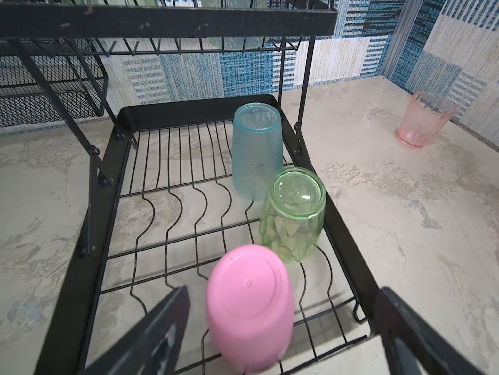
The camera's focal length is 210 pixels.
### how far left or right do the fingers have to go to be in line with the ribbed green cup at (293, 217)
About 1.4 centimeters to the right, I think.

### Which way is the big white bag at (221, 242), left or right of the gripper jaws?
I don't see a big white bag.

### The distance from the gripper fingertips to the teal cup is what?
About 19.2 centimeters from the teal cup.

### pointing at the inverted opaque pink cup at (249, 310): required horizontal and vertical move
Adjust 2.0 centimeters to the left and 5.0 centimeters down.

